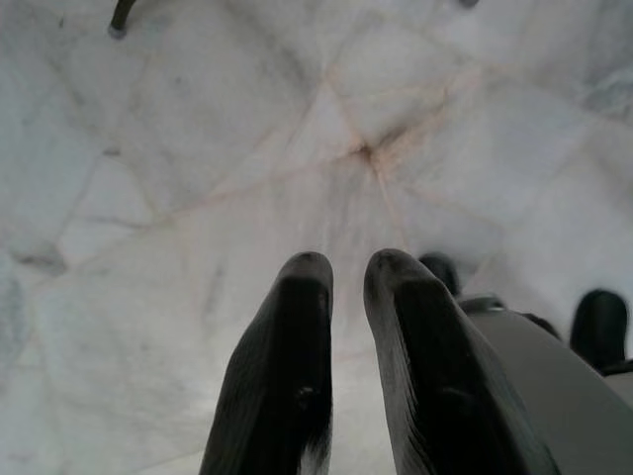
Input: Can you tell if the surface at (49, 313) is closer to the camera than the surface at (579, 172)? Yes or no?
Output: no
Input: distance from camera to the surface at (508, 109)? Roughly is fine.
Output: 65 cm
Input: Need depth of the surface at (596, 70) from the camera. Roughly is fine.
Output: 64 cm
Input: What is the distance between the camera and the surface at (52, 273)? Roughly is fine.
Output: 76 cm
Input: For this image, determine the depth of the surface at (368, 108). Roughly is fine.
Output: 68 cm
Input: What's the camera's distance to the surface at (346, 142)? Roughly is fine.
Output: 68 cm
